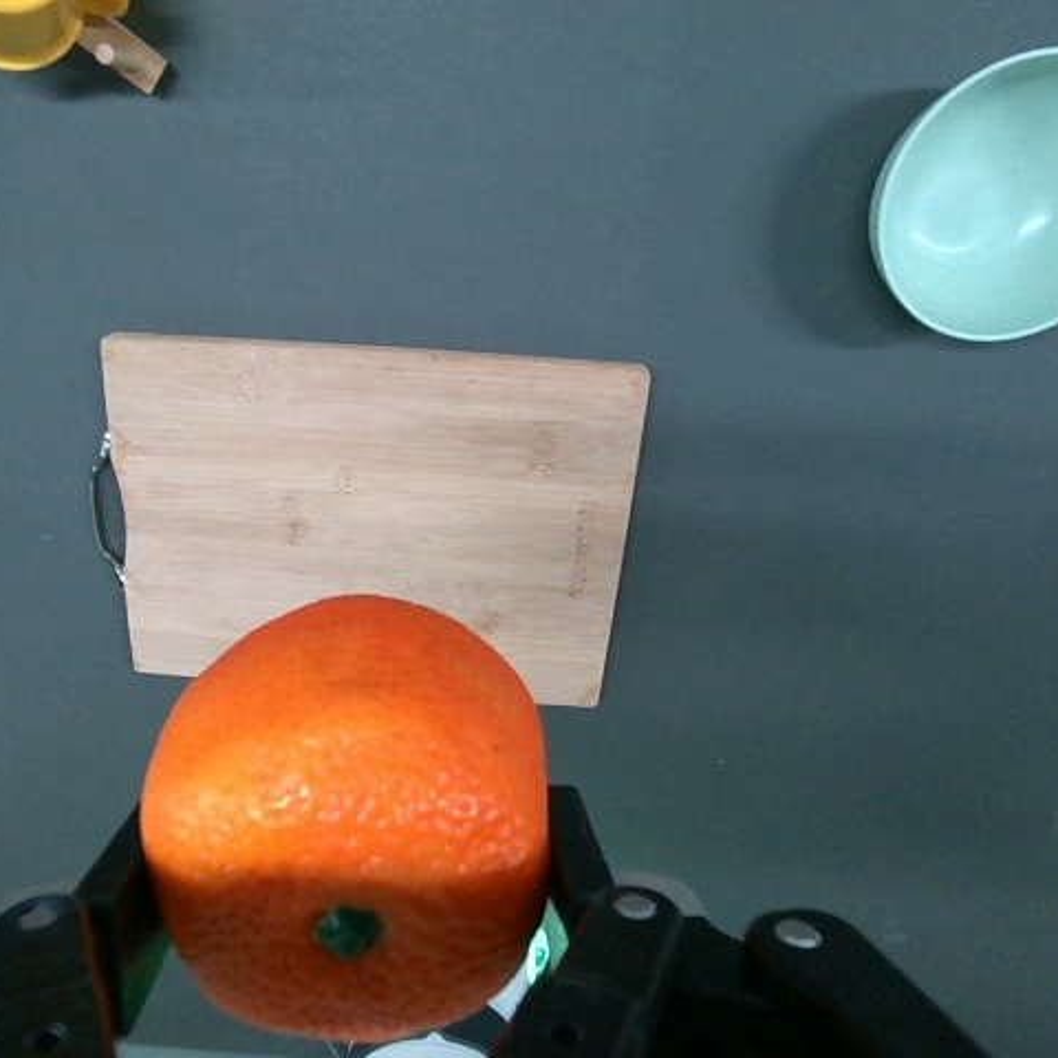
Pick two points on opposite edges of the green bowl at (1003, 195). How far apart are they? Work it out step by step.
Actual size ≈ 13.2 cm
Edges: (991, 65), (991, 340)
Size in the image = 340 - 65 = 275 px
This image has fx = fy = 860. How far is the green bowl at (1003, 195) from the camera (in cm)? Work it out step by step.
Depth = focal length · actual size / size in the image = 860 · 13.2 / 275 = 41.3 cm
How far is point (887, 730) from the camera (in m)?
0.602
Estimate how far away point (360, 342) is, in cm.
51.5
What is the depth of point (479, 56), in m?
0.452
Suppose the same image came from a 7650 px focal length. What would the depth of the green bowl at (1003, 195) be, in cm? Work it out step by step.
Depth = focal length · actual size / size in the image = 7650 · 13.2 / 275 = 367.2 cm
